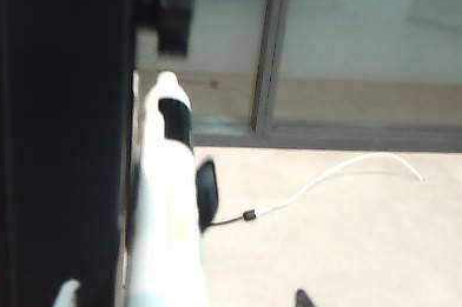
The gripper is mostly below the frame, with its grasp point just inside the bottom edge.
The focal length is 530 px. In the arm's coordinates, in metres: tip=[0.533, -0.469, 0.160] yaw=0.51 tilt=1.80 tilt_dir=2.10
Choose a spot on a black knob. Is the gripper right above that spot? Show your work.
Black knob: pixel (167, 11)
Going straight down, the gripper lands at: (187, 297)
Error right in the image ≈ -0.009 m
Error up in the image ≈ 0.011 m
Image right, in the arm's axes = (cos(yaw), sin(yaw)) = (cos(0.51), sin(0.51)) = (0.873, 0.488)
Image up, in the arm's axes = (-sin(yaw), cos(yaw)) = (-0.488, 0.873)
Move = error right × image right + error up × image up = -0.009 × (0.873, 0.488) + 0.011 × (-0.488, 0.873) = (-0.013, 0.005) m
New position = tip + move = (0.533, -0.469) + (-0.013, 0.005) = (0.520, -0.464) m
Distance to move = √((-0.013)² + 0.005²) = 0.014 m
Lined up (within 0.02 m)? 0.014 < 0.02, so yes
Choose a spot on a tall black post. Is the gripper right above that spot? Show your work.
Tall black post: pixel (32, 78)
Going straight down, the gripper lands at: (187, 297)
Error right in the image ≈ -0.028 m
Error up in the image ≈ 0.001 m
Image right, in the arm's axes = (cos(yaw), sin(yaw)) = (cos(0.51), sin(0.51)) = (0.873, 0.488)
Image up, in the arm's axes = (-sin(yaw), cos(yaw)) = (-0.488, 0.873)
Move = error right × image right + error up × image up = -0.028 × (0.873, 0.488) + 0.001 × (-0.488, 0.873) = (-0.025, -0.013) m
New position = tip + move = (0.533, -0.469) + (-0.025, -0.013) = (0.508, -0.482) m
Distance to move = √((-0.025)² + (-0.013)²) = 0.028 m
Lined up (within 0.02 m)? 0.028 ≥ 0.02, so no
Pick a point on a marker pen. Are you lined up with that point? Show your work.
Marker pen: pixel (167, 255)
Going straight down, the gripper lands at: (187, 297)
Error right in the image ≈ -0.005 m
Error up in the image ≈ 0.005 m
Image right, in the arm's axes = (cos(yaw), sin(yaw)) = (cos(0.51), sin(0.51)) = (0.873, 0.488)
Image up, in the arm's axes = (-sin(yaw), cos(yaw)) = (-0.488, 0.873)
Move = error right × image right + error up × image up = -0.005 × (0.873, 0.488) + 0.005 × (-0.488, 0.873) = (-0.007, 0.002) m
New position = tip + move = (0.533, -0.469) + (-0.007, 0.002) = (0.526, -0.467) m
Distance to move = √((-0.007)² + 0.002²) = 0.007 m
Lined up (within 0.02 m)? 0.007 < 0.02, so yes
